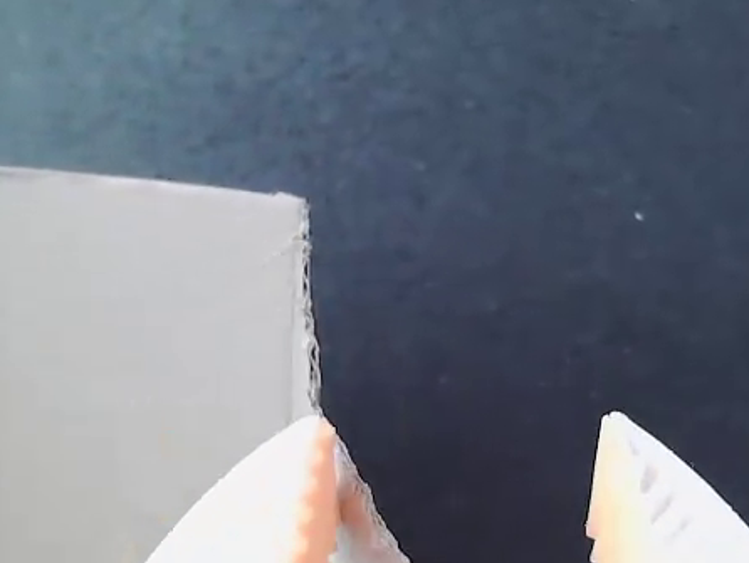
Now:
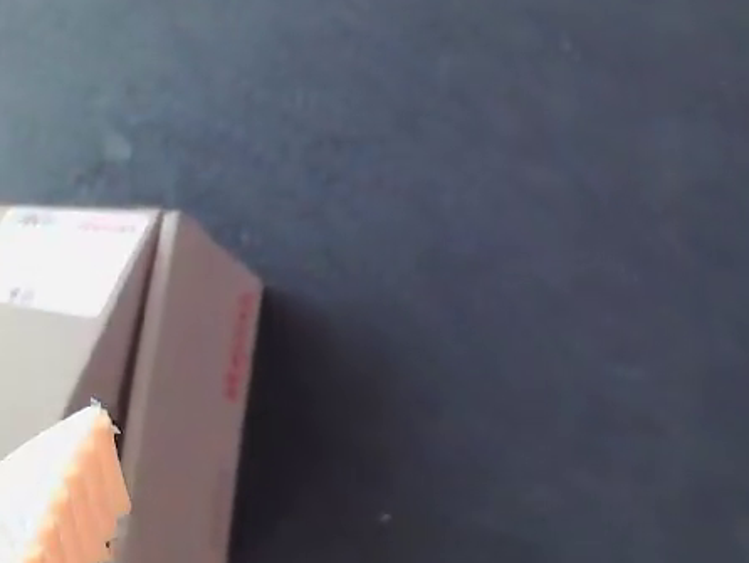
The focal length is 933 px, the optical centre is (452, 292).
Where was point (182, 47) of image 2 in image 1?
[334, 246]
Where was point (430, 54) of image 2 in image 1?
[733, 380]
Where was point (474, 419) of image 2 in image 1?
out of view
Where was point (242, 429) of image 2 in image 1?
out of view
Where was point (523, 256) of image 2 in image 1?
out of view
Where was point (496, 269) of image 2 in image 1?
out of view
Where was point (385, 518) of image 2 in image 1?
out of view
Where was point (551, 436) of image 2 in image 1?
out of view
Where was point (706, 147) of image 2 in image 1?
out of view
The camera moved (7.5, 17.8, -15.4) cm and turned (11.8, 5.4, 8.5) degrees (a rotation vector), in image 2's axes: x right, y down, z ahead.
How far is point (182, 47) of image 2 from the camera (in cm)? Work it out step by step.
In image 1: (334, 246)
Lens distortion: too large to triangulate
Depth by eye ≈ 44.0 cm
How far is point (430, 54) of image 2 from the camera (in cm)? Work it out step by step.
In image 1: (733, 380)
Lens distortion: too large to triangulate
Depth by eye ≈ 41.3 cm
